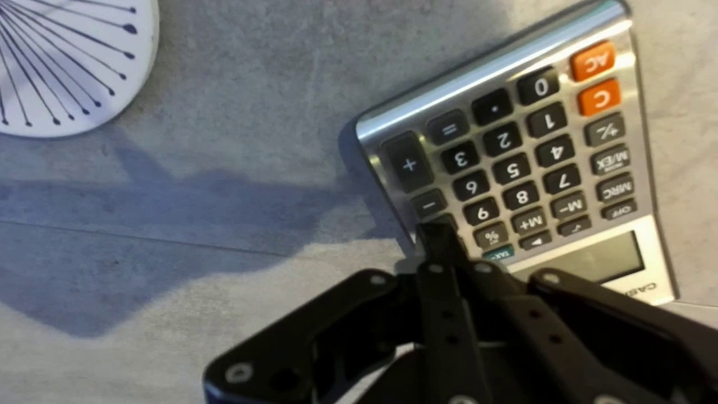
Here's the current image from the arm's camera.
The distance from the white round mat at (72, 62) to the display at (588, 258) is nine inches.
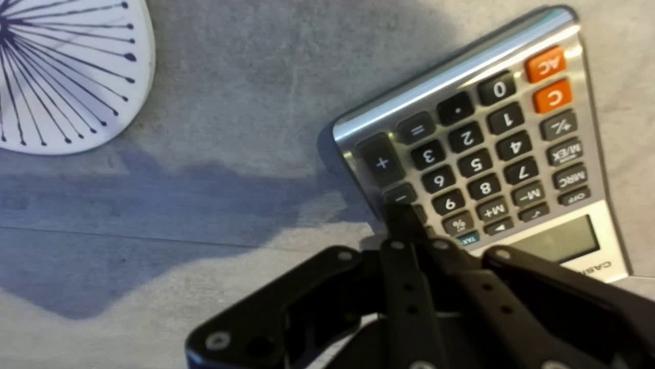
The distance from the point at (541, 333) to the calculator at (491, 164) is four inches.
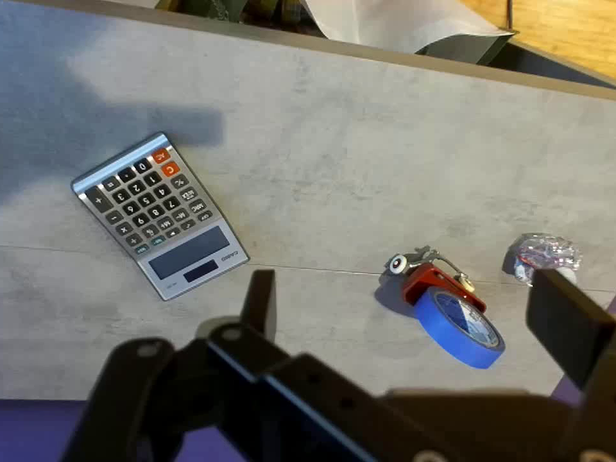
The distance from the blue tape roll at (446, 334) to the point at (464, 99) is nine inches.
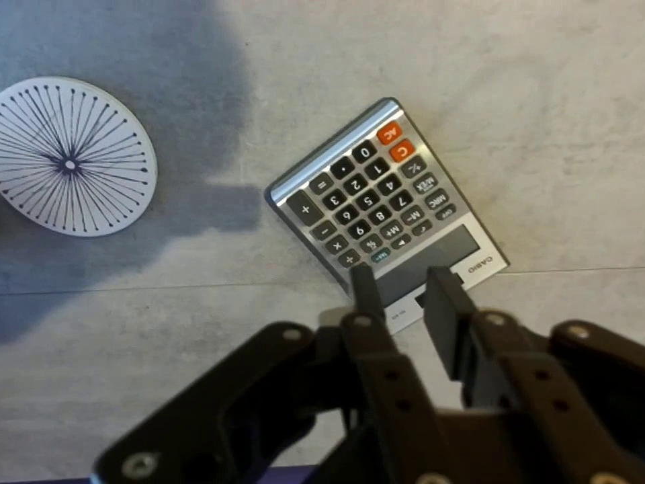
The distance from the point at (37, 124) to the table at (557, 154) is thirteen inches.
